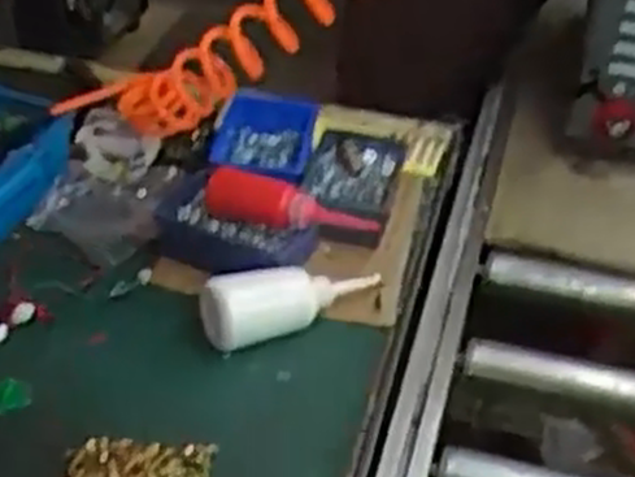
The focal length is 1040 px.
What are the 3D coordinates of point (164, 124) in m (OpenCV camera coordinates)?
(-0.161, -0.119, 1.092)

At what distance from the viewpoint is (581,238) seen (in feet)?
4.176

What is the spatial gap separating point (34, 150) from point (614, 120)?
644 millimetres

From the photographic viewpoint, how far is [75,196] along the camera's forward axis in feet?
3.640

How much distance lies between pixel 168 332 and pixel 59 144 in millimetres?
267

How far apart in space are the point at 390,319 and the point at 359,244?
10.9cm

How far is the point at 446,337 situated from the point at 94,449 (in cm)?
37.8

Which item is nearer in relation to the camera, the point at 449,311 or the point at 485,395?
the point at 449,311

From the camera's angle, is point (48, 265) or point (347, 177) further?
point (347, 177)

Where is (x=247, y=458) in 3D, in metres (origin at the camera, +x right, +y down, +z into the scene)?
(-0.057, 0.178, 0.832)

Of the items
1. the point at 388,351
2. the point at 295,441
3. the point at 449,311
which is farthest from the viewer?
the point at 449,311

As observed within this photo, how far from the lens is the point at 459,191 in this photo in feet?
3.970

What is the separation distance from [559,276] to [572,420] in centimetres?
30.0

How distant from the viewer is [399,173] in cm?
111.3

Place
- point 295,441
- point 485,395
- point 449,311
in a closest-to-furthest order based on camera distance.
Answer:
point 295,441, point 449,311, point 485,395

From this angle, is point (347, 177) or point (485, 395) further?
point (485, 395)

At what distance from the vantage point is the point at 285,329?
0.952 meters

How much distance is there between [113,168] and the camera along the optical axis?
1.145 meters

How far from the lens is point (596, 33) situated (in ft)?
3.905

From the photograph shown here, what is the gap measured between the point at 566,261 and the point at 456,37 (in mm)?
438

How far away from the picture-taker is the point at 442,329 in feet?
3.362

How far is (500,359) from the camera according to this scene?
3.268 feet

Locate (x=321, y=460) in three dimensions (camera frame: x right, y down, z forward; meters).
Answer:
(0.003, 0.176, 0.815)
